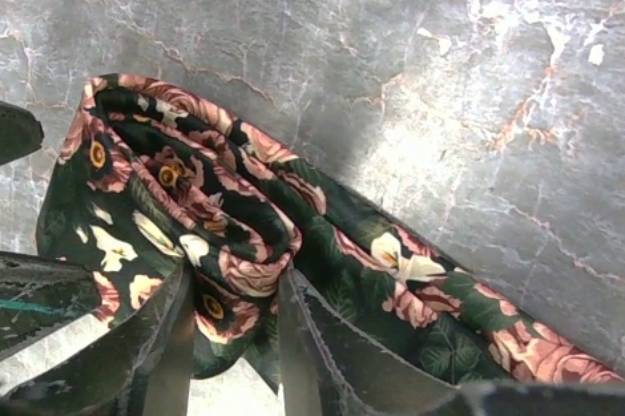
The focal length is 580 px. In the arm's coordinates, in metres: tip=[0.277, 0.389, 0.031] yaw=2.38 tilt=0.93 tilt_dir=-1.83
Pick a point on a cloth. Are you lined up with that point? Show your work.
Cloth: pixel (176, 188)
Going straight down, the gripper lands at: (235, 280)
Gap right in the picture ~ -0.014 m
Gap up in the picture ~ 0.024 m
Picture right, in the arm's axes = (cos(yaw), sin(yaw)) = (cos(2.38), sin(2.38)) = (-0.724, 0.690)
Picture up, in the arm's axes = (-sin(yaw), cos(yaw)) = (-0.690, -0.724)
Move = gap right * picture right + gap up * picture up = -0.014 * (-0.724, 0.690) + 0.024 * (-0.690, -0.724) = (-0.006, -0.027) m
Target = tip + move = (0.277, 0.389) + (-0.006, -0.027) = (0.271, 0.362) m
Length of the move = sqrt((-0.006)**2 + (-0.027)**2) = 0.028 m
Lined up (within 0.02 m)? 0.028 >= 0.02, so no
